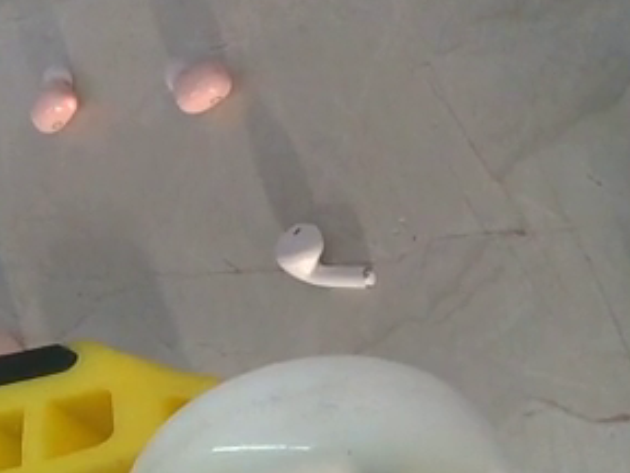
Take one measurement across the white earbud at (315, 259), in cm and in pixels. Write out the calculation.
Actual size ≈ 2.9 cm
Endpoints: (280, 234), (355, 288)
Size in pixels = √((355 − 280)² + (288 − 234)²) = 92 px
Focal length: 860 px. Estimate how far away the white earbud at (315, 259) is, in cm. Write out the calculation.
Depth = focal length × actual size / size in pixels = 860 × 2.9 / 92 = 27.1 cm
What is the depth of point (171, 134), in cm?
31.8
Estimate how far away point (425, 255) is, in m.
0.25
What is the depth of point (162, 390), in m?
0.12
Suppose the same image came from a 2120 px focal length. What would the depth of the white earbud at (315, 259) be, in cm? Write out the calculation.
Depth = focal length × actual size / size in pixels = 2120 × 2.9 / 92 = 66.8 cm
